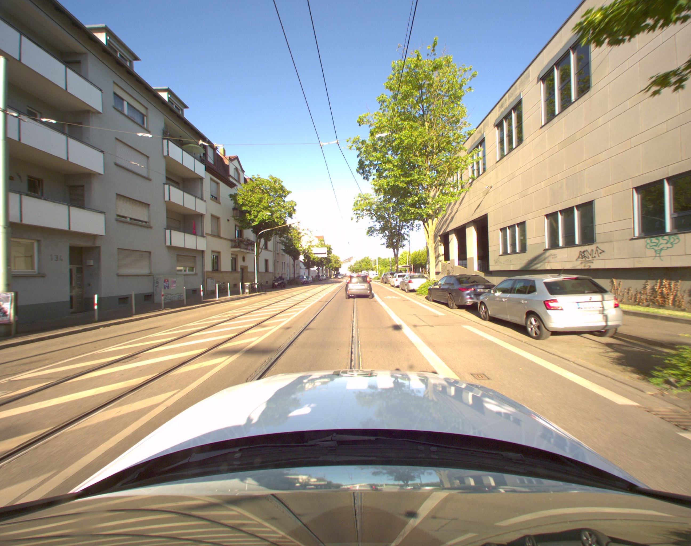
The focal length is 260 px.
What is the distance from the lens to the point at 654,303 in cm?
812

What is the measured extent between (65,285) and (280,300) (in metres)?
9.18

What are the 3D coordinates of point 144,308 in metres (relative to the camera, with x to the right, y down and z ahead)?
(-10.53, 1.87, 13.20)

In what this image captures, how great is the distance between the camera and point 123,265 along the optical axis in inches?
537

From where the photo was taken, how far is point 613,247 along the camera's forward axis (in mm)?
9213

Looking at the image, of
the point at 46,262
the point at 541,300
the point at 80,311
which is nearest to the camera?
the point at 541,300

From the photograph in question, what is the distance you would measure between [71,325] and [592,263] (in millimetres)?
19219

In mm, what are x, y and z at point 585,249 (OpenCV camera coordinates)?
(9390, -854, 10331)

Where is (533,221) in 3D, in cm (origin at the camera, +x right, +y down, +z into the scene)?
(939, -254, 1330)

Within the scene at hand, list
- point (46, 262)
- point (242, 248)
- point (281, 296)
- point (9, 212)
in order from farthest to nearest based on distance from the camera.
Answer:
point (242, 248) → point (281, 296) → point (46, 262) → point (9, 212)

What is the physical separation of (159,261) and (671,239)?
22.8m

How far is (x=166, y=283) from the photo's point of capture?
623 inches

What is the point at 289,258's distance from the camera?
159ft

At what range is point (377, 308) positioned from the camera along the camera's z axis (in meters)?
11.0

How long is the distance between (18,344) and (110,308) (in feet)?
21.5

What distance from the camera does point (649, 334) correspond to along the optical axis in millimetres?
5409

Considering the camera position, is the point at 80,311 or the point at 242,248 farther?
the point at 242,248

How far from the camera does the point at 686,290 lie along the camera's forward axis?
7.36 m

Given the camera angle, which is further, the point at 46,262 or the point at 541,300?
the point at 46,262

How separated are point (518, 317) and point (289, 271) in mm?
44721

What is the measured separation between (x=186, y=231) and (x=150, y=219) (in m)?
4.87

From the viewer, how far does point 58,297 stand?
10514 mm

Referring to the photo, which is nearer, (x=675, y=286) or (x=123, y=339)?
(x=123, y=339)
